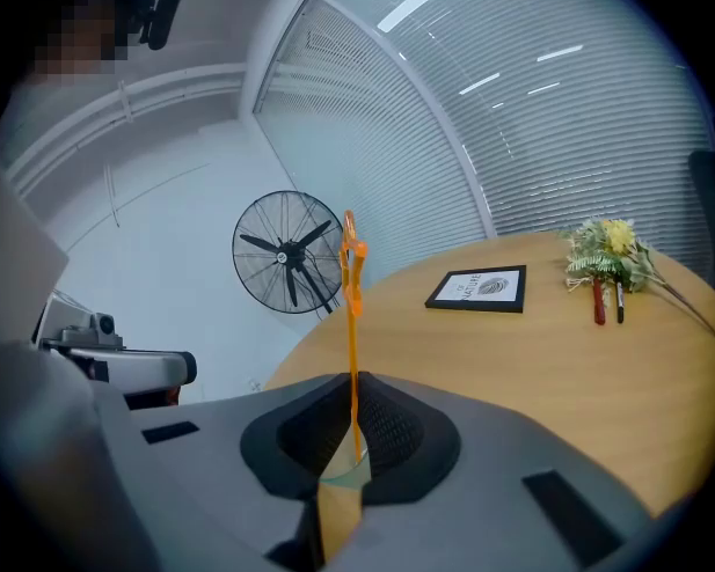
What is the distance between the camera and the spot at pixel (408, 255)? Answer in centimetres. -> Around 94.7 centimetres.
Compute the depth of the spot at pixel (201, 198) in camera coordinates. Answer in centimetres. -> Maybe 100.6 centimetres.
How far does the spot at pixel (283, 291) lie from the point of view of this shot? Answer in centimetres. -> About 110.5 centimetres from the camera.
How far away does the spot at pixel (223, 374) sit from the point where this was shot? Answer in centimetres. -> Close to 105.9 centimetres.
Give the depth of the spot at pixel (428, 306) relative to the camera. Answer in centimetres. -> The spot at pixel (428, 306) sits about 39.4 centimetres away.
